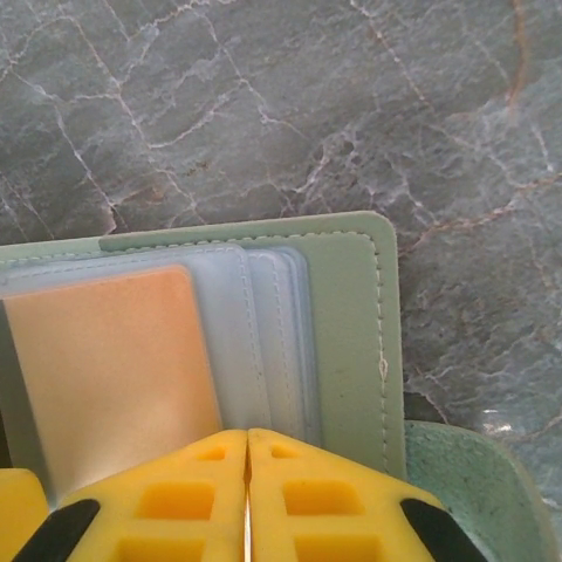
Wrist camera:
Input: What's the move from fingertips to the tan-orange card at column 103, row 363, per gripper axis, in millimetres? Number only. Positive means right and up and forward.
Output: -28, 19, 3
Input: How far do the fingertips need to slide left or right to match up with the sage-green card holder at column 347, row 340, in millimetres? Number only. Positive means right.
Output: 18
